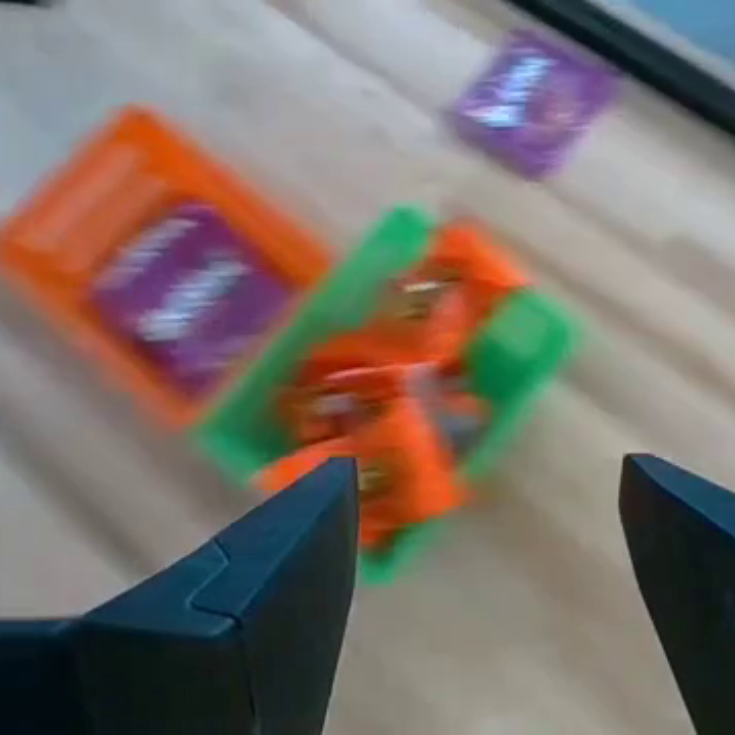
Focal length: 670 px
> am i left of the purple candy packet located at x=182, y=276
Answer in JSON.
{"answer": false}
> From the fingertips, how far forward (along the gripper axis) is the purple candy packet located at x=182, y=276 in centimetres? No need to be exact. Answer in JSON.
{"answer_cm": 26}
